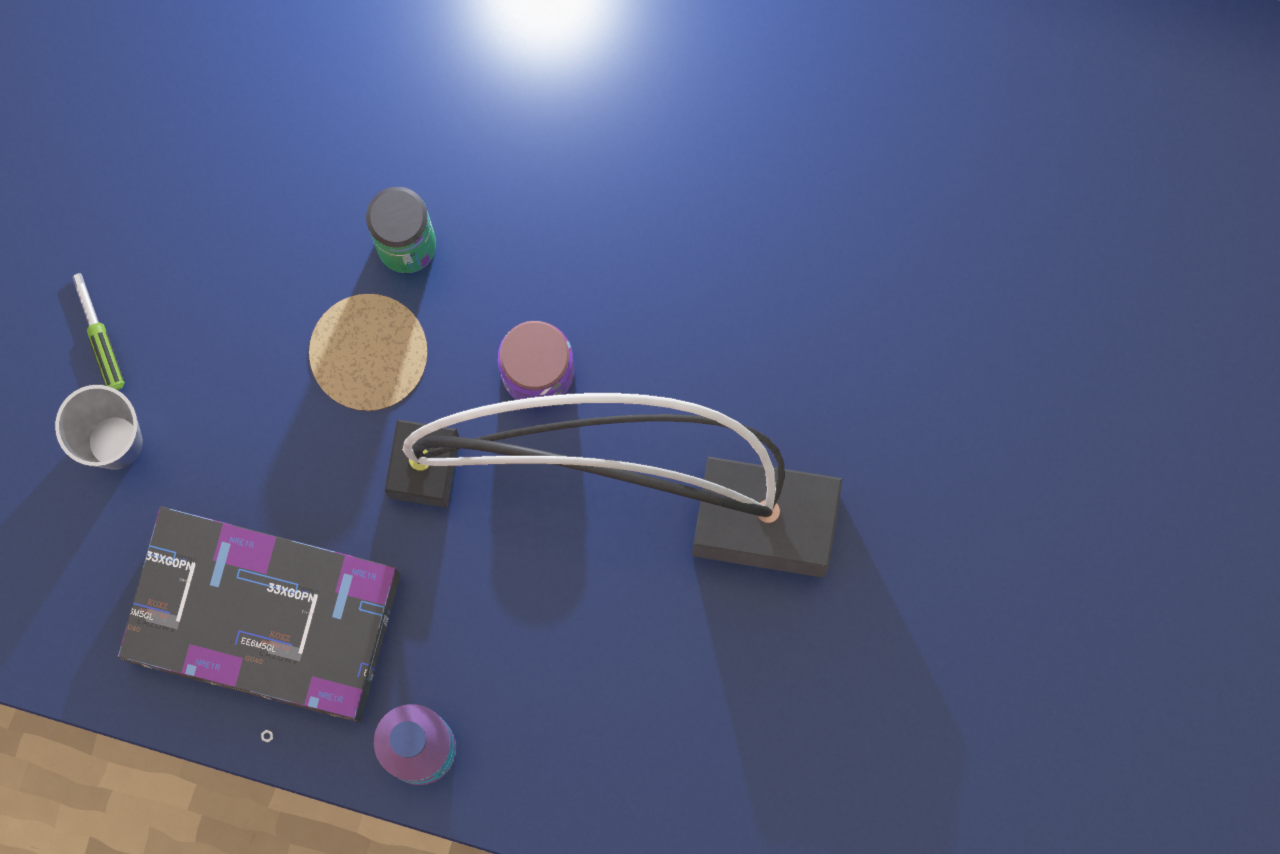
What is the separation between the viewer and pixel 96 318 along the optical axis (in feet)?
10.649

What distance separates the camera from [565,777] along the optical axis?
320.0cm

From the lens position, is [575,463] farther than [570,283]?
No

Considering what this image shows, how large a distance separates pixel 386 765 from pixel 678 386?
438mm

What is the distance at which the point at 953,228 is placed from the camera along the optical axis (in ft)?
10.713

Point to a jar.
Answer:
(535,361)

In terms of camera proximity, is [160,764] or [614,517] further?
[160,764]

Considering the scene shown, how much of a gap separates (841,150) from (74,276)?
0.693 metres

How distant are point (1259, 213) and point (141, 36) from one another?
101.5 centimetres

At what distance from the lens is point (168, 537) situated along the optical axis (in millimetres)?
3165

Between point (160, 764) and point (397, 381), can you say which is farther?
point (160, 764)

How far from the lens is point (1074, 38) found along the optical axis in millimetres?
3289

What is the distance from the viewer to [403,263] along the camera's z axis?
3.208 m

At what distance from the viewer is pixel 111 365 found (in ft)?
10.609

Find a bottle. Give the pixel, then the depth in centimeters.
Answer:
(414, 744), 303.9 centimeters

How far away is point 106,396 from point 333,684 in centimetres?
31.8

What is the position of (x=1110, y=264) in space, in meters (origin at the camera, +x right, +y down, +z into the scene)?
(0.420, -0.145, 3.261)

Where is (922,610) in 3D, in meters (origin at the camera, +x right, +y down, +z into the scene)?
(0.249, 0.162, 3.219)

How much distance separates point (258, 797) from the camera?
387.0cm
